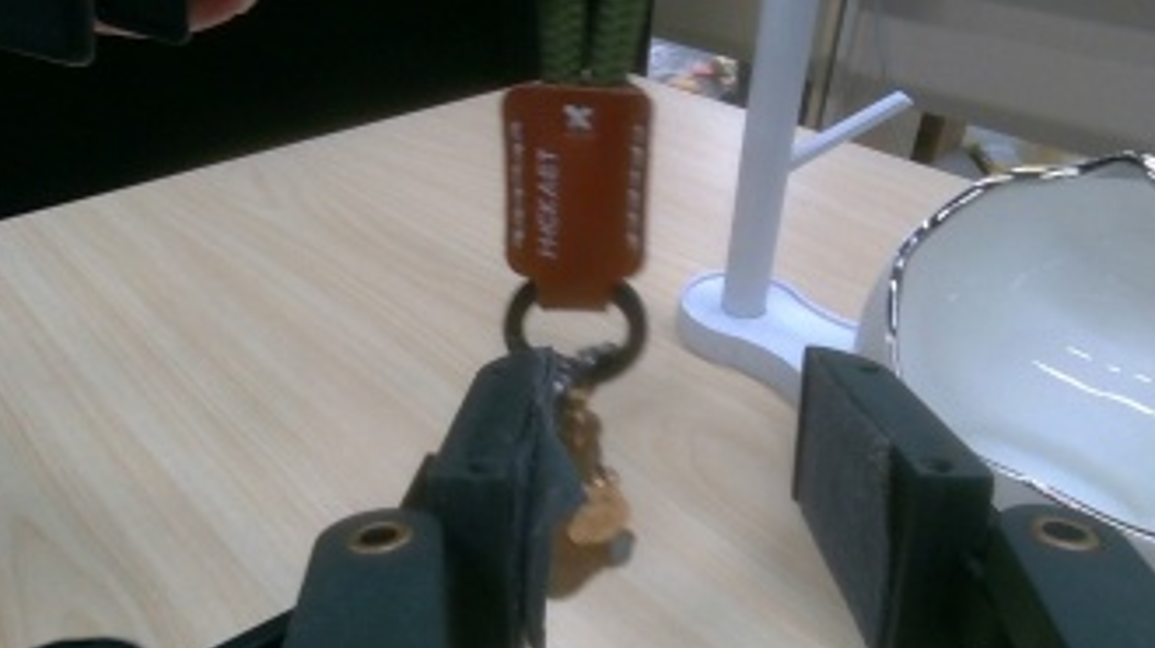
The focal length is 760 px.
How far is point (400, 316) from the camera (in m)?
0.350
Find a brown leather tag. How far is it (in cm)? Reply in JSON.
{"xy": [575, 194], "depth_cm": 12.7}
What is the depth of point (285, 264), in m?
0.383
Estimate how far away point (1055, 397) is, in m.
0.254
